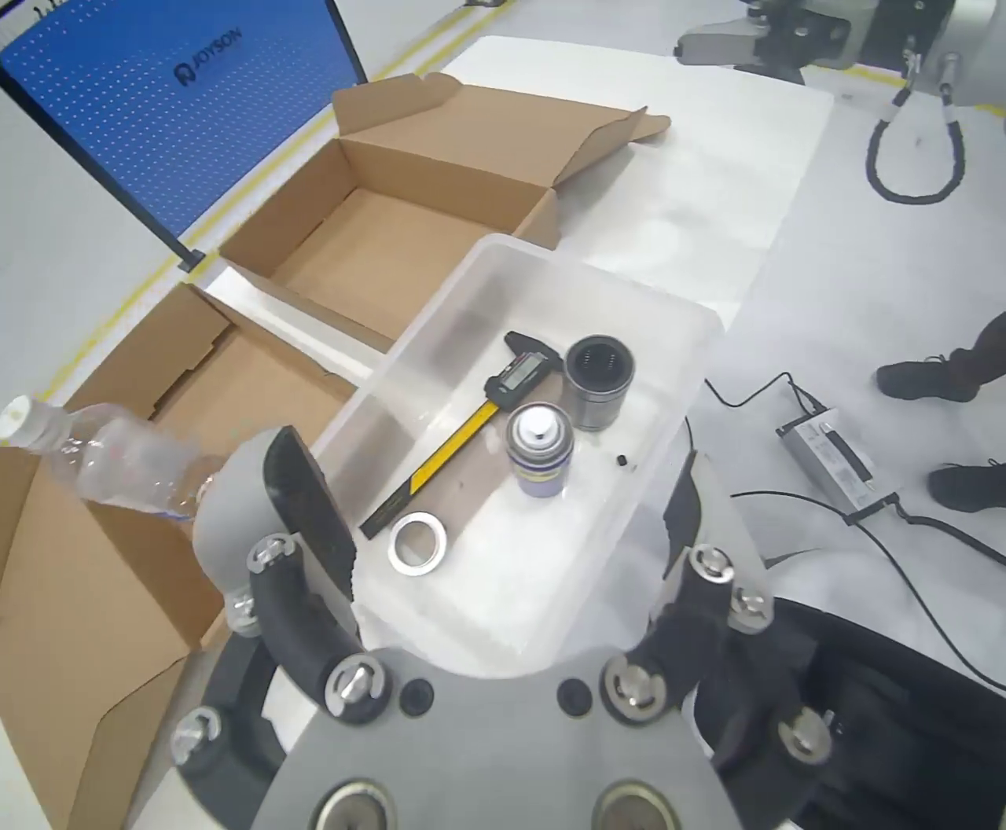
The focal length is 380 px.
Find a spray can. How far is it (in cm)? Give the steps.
Position in the image: (539, 431)
Edges: (508, 449), (572, 449)
Span in the image = 572 - 508 = 64 px
Physical span ≈ 3.9 cm
Depth = focal length * physical span / span in the image = 380 * 3.9 / 64 = 23.2 cm
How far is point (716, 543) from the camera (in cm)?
8.9
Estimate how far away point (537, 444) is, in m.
0.220
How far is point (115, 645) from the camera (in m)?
0.268
